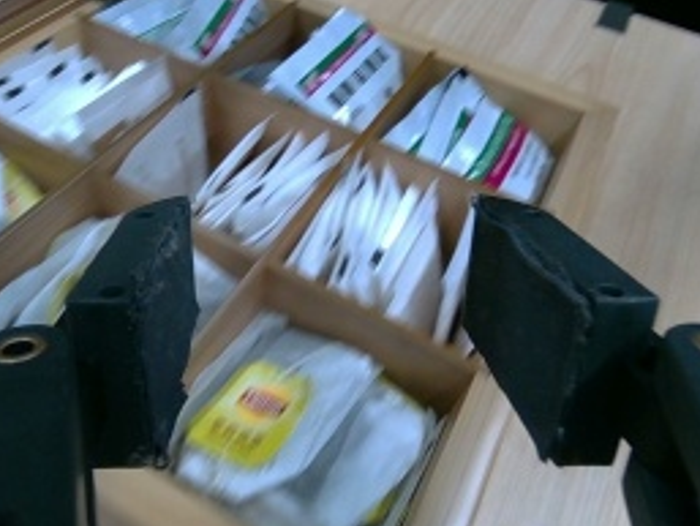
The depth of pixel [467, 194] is 21 cm.
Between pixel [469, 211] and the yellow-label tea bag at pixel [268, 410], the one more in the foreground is the yellow-label tea bag at pixel [268, 410].
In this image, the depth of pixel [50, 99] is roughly 23 cm.
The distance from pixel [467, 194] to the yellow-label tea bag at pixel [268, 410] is 11 cm.
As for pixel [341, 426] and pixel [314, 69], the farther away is pixel [314, 69].
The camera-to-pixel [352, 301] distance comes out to 17 cm.
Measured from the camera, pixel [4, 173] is 20 cm away.
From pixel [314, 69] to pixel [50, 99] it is 11 cm.
